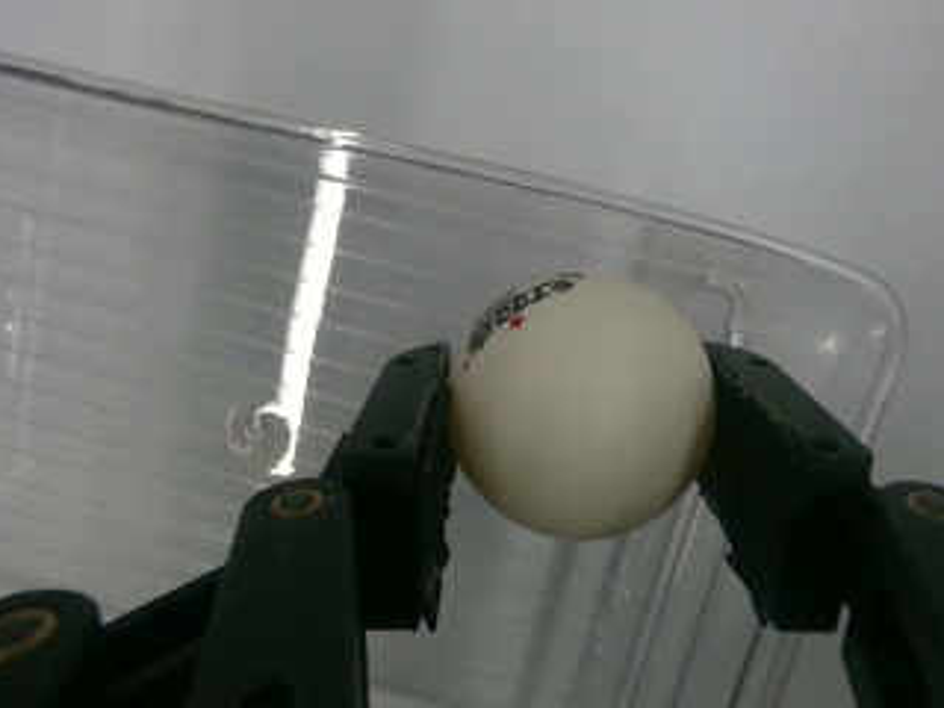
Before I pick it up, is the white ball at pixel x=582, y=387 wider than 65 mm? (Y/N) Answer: N
